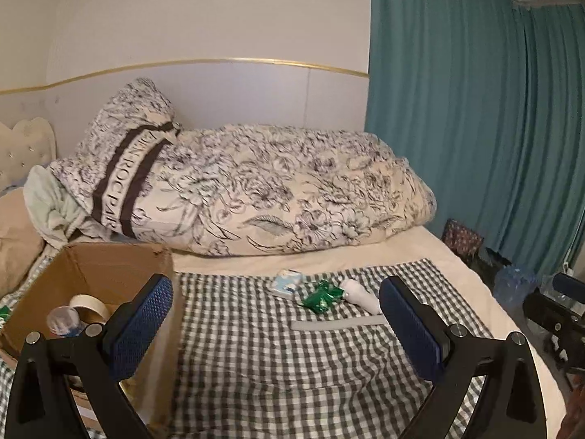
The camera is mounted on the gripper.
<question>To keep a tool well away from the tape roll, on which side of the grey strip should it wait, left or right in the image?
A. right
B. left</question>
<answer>A</answer>
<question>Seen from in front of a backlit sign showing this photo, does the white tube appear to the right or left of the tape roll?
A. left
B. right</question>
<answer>B</answer>
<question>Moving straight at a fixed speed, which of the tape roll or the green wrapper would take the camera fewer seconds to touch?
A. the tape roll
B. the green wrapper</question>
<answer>A</answer>
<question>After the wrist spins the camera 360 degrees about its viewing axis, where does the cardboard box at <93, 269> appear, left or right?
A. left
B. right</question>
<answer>A</answer>
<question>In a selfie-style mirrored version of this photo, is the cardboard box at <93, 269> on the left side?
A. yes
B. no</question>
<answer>B</answer>
